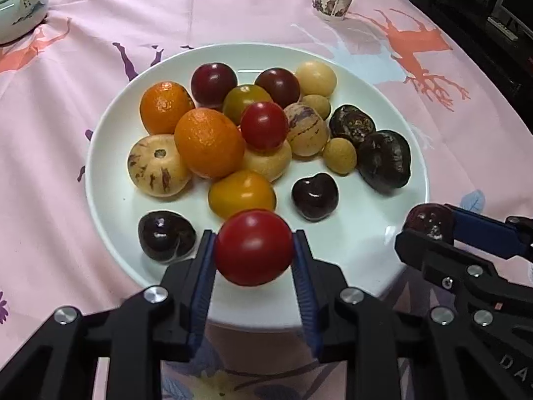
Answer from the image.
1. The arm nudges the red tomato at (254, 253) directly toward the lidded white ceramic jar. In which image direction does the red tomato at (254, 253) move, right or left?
left
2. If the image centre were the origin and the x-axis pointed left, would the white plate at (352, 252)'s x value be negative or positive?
negative
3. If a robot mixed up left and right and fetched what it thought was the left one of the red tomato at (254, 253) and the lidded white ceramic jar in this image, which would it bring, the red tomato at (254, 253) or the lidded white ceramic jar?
the red tomato
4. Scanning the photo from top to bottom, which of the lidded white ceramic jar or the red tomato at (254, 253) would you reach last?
the red tomato
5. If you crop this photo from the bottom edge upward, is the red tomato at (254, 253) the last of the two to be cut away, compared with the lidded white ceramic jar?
no
